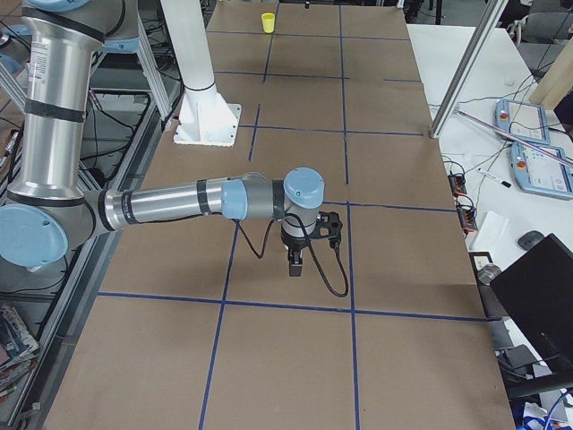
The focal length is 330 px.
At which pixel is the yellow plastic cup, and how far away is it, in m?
(268, 19), 1.911 m
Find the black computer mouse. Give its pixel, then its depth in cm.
(528, 239), 123.9 cm
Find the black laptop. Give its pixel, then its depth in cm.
(536, 290), 82.8 cm
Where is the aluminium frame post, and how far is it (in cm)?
(491, 15), 101.6 cm
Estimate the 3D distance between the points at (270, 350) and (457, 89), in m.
1.125
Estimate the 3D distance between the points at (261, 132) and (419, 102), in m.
0.775
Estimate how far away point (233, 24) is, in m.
2.009
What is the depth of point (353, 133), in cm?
146.5
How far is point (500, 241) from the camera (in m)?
1.259
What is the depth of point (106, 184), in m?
2.189
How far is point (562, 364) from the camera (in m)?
0.843
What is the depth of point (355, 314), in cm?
100.2
